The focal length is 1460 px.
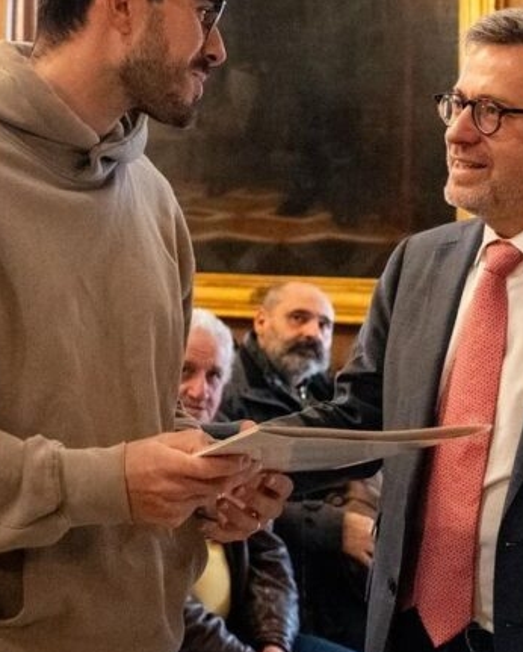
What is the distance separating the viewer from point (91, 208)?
5.49 ft

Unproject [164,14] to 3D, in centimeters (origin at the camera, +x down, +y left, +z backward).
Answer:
(-36, 11, -166)

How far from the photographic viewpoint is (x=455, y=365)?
1.97 meters

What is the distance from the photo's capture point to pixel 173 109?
1.70 meters

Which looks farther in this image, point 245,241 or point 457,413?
point 245,241

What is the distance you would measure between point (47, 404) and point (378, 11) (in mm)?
4497

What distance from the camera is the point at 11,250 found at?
1.58 m

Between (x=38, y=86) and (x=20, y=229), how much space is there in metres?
0.17

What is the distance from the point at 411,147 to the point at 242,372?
2004 mm

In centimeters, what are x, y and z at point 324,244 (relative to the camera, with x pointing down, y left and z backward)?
(-34, -26, -601)

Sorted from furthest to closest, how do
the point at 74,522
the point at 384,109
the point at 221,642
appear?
1. the point at 384,109
2. the point at 221,642
3. the point at 74,522

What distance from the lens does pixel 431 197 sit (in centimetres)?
572

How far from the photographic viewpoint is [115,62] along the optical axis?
1.66 meters

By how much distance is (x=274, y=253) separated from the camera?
6144mm

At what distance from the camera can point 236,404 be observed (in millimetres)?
3903

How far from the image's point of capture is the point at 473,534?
1.88m

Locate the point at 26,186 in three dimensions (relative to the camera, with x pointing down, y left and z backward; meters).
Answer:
(-0.15, 0.26, -1.61)

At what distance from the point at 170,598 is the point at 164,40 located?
0.64 m

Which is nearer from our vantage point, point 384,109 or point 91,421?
point 91,421

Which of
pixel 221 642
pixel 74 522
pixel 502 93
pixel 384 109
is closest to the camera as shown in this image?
pixel 74 522

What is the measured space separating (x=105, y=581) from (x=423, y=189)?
424cm

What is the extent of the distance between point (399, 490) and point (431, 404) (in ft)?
0.40

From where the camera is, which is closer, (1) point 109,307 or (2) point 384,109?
(1) point 109,307
